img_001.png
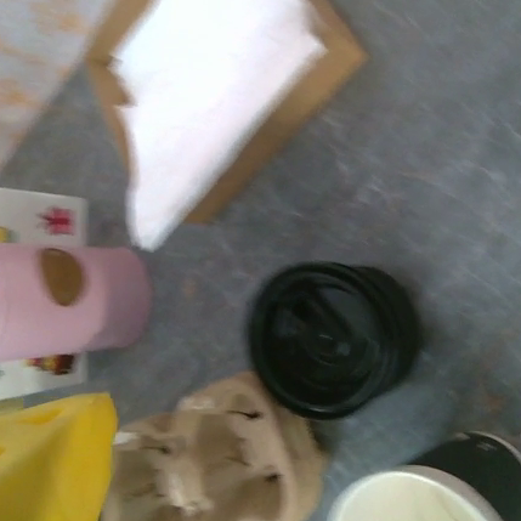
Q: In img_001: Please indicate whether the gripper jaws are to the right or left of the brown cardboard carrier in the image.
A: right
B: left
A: B: left
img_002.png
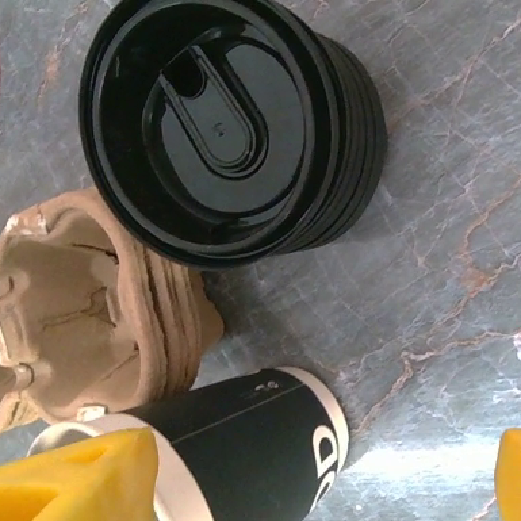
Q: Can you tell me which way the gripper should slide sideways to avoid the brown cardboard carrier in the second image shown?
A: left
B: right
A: B: right
